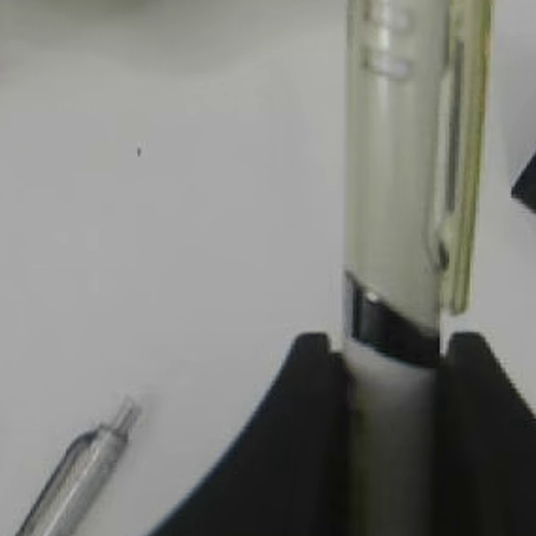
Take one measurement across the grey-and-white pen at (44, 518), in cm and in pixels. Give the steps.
True size ≈ 1.6 cm
Opposite edges: (30, 510), (70, 534)
Size in pixels = √((70 − 30)² + (534 − 510)²) = 47 px
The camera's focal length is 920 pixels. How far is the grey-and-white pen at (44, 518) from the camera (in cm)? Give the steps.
Depth = focal length × true size / size in pixels = 920 × 1.6 / 47 = 31.3 cm
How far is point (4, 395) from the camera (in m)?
0.329
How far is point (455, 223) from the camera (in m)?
0.107
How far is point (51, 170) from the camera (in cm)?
36.2
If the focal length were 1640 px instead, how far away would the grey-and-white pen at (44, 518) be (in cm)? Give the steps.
Depth = focal length × true size / size in pixels = 1640 × 1.6 / 47 = 55.8 cm
